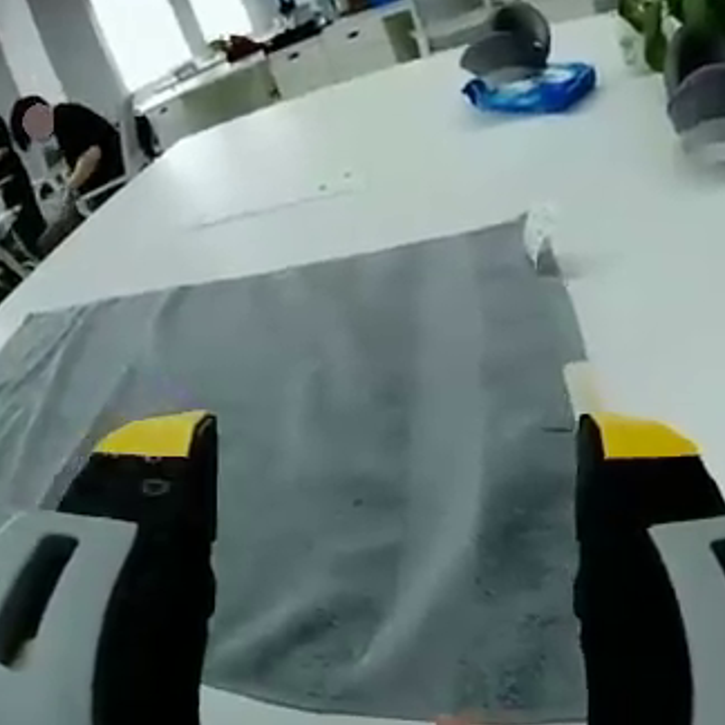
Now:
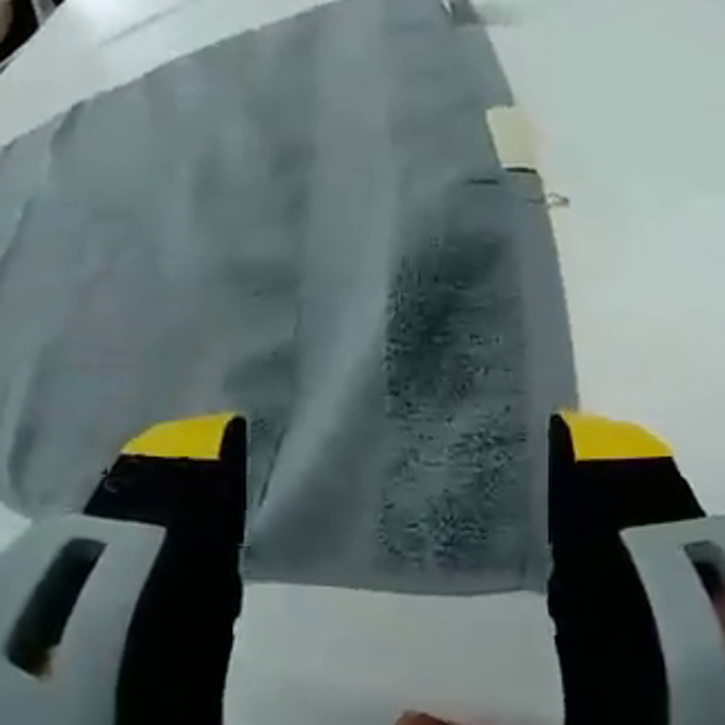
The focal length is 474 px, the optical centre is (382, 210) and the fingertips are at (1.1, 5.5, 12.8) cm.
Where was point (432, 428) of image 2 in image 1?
[505, 610]
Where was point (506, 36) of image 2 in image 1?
[584, 289]
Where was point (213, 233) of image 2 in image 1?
[323, 447]
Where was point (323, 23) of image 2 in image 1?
[421, 261]
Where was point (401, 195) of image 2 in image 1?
[489, 434]
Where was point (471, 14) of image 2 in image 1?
[553, 266]
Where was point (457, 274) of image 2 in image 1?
[533, 502]
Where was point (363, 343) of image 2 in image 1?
[454, 547]
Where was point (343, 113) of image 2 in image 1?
[439, 352]
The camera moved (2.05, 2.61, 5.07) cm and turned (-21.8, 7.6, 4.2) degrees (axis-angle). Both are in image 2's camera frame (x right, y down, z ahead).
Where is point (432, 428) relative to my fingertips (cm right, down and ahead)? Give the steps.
Match in image 1: (505, 610)
Lens distortion: too large to triangulate
Depth ~ 13.3 cm
Right of the camera ~ 1.5 cm
Down from the camera ~ 6.7 cm
From the fingertips = (right, down, depth) - fingertips = (1.5, 6.7, 13.3) - (1.1, 5.5, 12.8) = (0.4, 1.2, 0.5) cm
Between the fingers? maybe
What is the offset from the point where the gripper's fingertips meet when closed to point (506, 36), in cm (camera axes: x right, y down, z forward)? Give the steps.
Match in image 1: (584, 289)
Lens distortion: too large to triangulate
Depth ~ 23.6 cm
Right of the camera ~ 6.7 cm
Down from the camera ~ -9.3 cm
From the fingertips = (right, down, depth) - fingertips = (6.7, -9.3, 23.6) - (1.1, 5.5, 12.8) = (5.6, -14.8, 10.8) cm
Between the fingers? no
